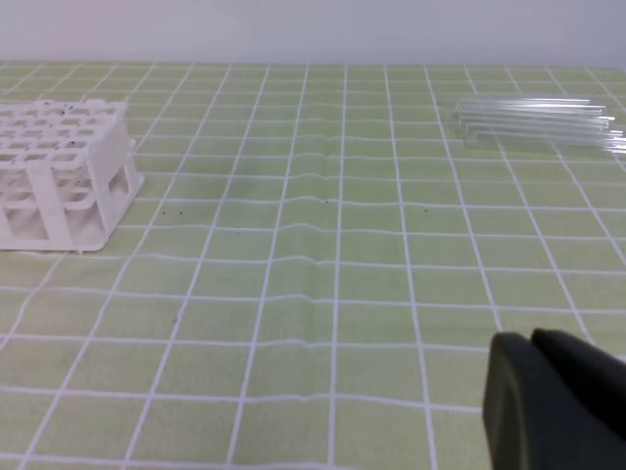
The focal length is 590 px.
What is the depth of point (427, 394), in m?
0.30
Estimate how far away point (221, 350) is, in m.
0.33
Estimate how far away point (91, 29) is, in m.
0.74
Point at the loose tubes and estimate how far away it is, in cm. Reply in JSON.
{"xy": [532, 115], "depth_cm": 59.9}
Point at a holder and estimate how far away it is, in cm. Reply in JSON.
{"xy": [61, 217], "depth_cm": 39.0}
